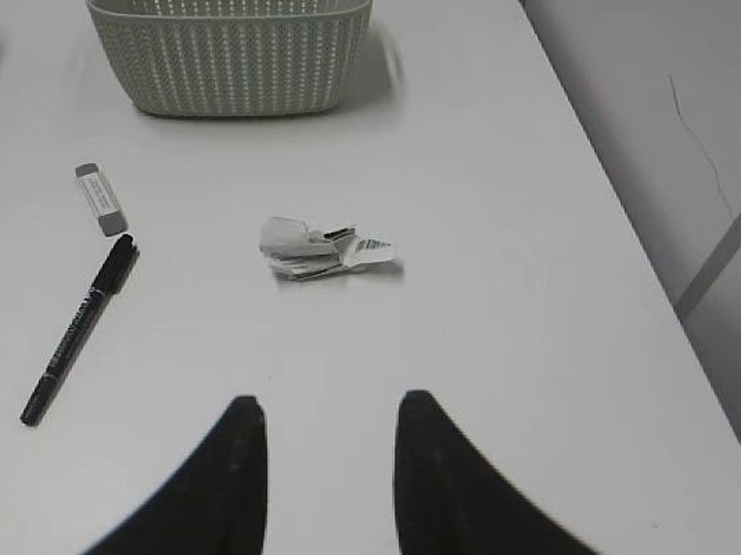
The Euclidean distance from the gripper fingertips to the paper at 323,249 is 298 millimeters.
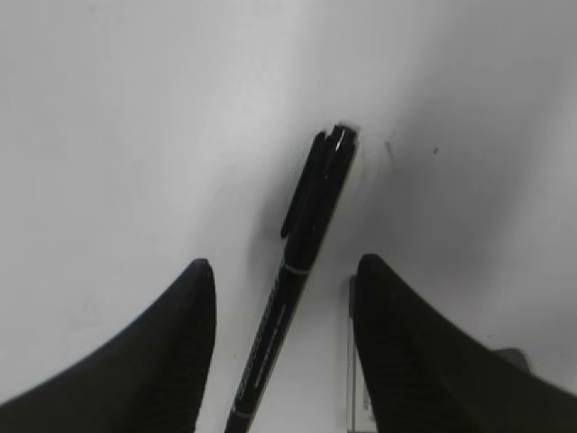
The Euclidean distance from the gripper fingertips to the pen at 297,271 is 17 millimeters.
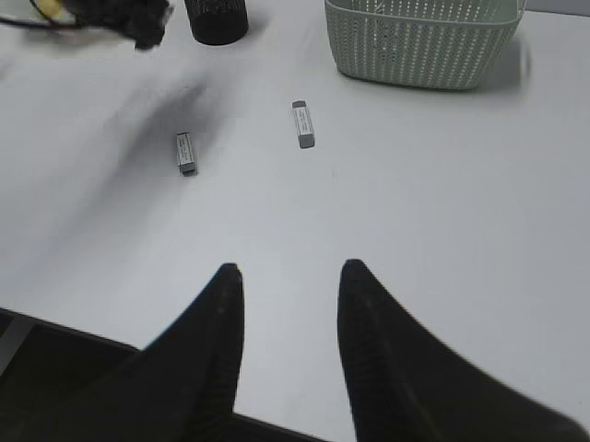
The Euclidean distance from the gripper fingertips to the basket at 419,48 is 398 millimeters.
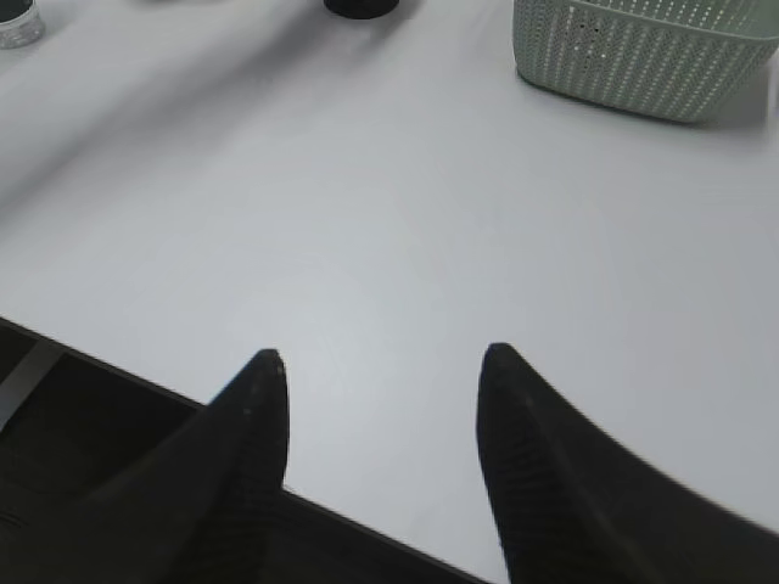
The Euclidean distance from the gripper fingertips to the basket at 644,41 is 398 millimeters.
